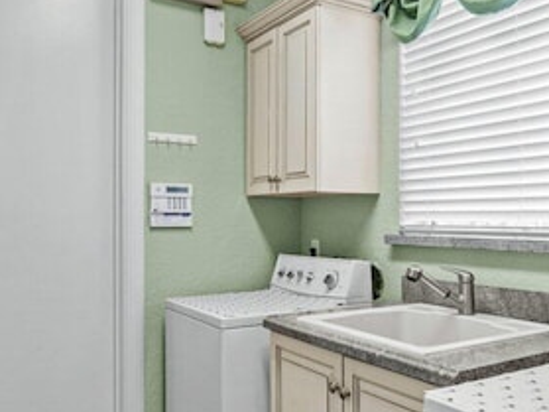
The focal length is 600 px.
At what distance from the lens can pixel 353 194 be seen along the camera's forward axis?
8.24 feet

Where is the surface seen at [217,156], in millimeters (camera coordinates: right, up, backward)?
(-249, 227, -2874)

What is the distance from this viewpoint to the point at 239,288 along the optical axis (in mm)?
2886

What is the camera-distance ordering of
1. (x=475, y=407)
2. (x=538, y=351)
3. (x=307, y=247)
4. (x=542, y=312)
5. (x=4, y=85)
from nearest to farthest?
(x=475, y=407), (x=538, y=351), (x=542, y=312), (x=4, y=85), (x=307, y=247)

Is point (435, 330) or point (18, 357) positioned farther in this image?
point (18, 357)

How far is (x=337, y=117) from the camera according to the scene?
2.38 meters

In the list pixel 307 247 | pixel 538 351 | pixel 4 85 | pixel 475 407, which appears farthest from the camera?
pixel 307 247

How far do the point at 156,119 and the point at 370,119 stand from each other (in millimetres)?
944

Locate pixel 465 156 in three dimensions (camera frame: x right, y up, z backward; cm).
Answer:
(69, 18, -208)

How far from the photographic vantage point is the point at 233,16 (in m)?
2.92

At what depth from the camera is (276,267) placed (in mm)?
2899

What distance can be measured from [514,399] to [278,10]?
1.94 metres

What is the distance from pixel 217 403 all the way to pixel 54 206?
1.10 m

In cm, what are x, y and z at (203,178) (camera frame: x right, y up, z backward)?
(-31, 12, -283)

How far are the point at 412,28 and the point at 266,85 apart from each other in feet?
2.56

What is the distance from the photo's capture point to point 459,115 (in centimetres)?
211

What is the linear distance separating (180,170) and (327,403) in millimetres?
1422

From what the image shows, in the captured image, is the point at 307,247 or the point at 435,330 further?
the point at 307,247

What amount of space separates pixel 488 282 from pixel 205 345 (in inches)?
40.3

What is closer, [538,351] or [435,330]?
[538,351]

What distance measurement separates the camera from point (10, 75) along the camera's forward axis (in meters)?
2.54

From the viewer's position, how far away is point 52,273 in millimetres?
2602

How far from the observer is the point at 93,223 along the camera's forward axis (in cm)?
268
